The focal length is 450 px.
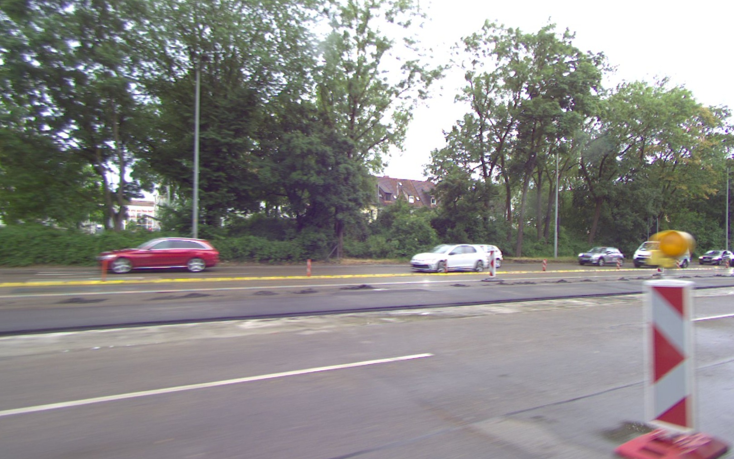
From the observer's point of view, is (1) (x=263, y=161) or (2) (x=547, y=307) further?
(1) (x=263, y=161)

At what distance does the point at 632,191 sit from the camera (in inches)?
1605

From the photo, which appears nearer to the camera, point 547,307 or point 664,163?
point 547,307

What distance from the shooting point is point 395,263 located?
26.8 metres

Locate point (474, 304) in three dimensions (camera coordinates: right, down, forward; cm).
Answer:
(267, 179, 1116)

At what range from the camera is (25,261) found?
18516 mm

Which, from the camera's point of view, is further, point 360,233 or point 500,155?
point 500,155

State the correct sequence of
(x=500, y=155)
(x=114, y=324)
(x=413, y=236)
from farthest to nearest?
(x=500, y=155)
(x=413, y=236)
(x=114, y=324)

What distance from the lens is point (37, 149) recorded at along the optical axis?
62.6 ft

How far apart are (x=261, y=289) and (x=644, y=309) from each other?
9.83 m

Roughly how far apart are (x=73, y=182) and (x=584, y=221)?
48.7 metres

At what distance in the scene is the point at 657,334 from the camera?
3.45 meters

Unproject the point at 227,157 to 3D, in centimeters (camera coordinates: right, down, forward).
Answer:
(-739, -367, 2365)

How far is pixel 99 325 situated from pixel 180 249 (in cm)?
1179

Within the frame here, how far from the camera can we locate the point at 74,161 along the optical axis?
838 inches

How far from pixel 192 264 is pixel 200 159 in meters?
7.26

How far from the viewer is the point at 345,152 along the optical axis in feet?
91.9

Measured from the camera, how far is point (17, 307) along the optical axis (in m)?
8.47

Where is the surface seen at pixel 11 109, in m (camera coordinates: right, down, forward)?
(-13.81, -4.46, 17.25)

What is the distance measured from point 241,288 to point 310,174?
11.6 metres

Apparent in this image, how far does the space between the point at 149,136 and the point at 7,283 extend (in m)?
14.5

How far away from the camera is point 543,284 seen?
15.8 meters

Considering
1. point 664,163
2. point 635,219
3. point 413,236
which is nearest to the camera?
point 413,236
